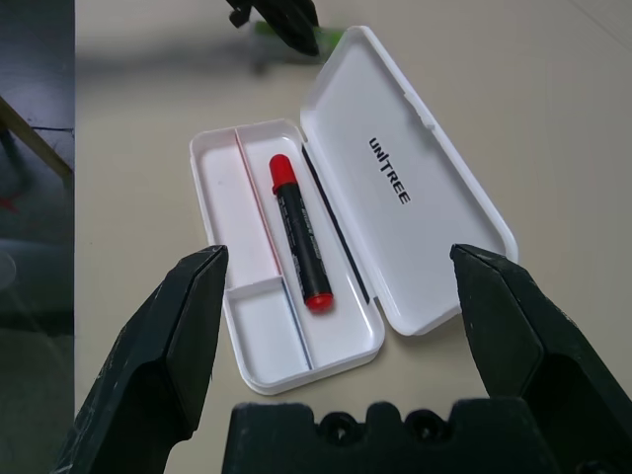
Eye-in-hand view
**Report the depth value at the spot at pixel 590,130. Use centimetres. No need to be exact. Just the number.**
34

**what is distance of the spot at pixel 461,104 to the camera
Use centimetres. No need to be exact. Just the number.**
35

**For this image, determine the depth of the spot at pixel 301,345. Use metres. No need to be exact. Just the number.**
0.22

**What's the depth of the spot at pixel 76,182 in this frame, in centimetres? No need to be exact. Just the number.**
27

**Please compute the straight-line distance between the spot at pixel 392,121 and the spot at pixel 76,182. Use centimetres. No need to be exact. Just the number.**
22

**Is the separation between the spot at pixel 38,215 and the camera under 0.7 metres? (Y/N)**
N

